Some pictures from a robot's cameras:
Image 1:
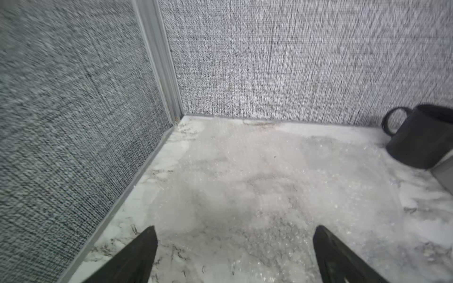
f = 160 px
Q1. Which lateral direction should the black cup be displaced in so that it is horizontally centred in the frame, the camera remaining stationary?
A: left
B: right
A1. A

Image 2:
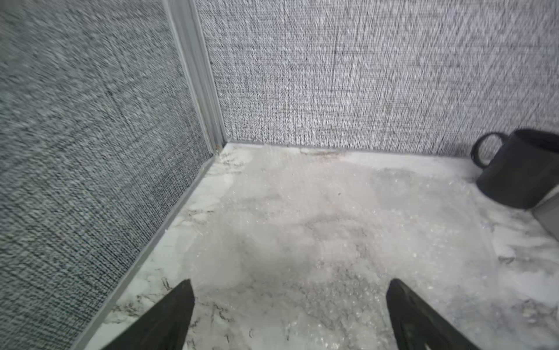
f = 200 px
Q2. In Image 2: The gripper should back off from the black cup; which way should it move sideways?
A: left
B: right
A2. A

